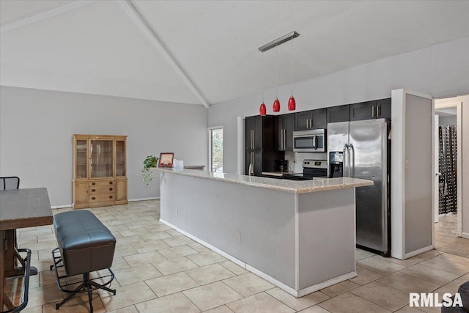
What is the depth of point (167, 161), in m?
5.62
